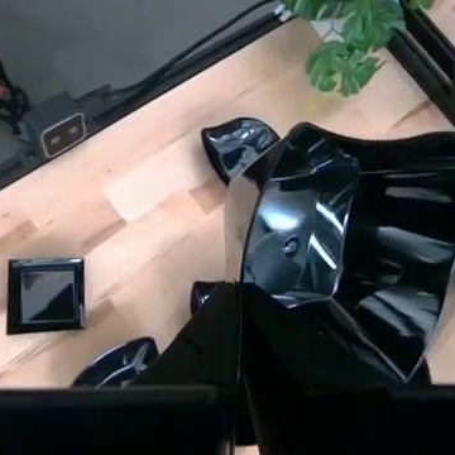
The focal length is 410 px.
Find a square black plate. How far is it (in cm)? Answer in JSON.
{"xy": [47, 282], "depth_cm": 35.3}
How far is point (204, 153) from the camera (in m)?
0.437
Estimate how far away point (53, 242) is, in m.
0.374
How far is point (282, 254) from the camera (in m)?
0.122
